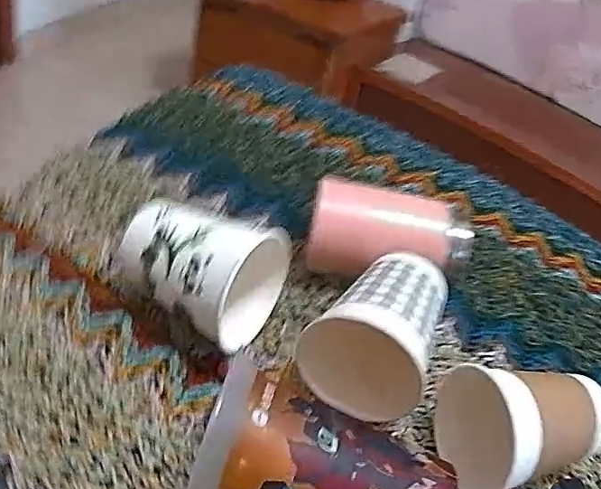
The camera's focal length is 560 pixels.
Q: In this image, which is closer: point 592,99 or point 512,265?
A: Point 512,265, by the look of it.
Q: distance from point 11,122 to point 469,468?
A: Just about 72.8 in.
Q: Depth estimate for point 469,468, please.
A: Somewhere near 10.2 in.
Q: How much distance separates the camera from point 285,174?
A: Close to 17.7 in.
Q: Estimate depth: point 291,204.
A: It's roughly 16.7 in from the lens.
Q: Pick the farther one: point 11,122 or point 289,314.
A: It's point 11,122.
